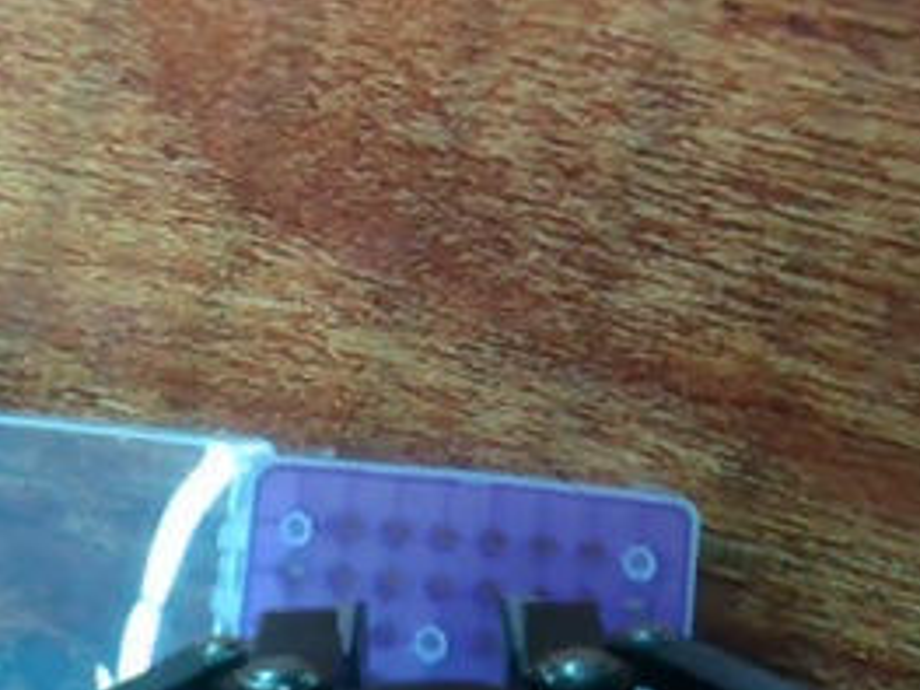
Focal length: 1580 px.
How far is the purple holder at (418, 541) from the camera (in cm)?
28.5
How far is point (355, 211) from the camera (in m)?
0.338
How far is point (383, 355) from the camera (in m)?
0.335
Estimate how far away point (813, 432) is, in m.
0.328
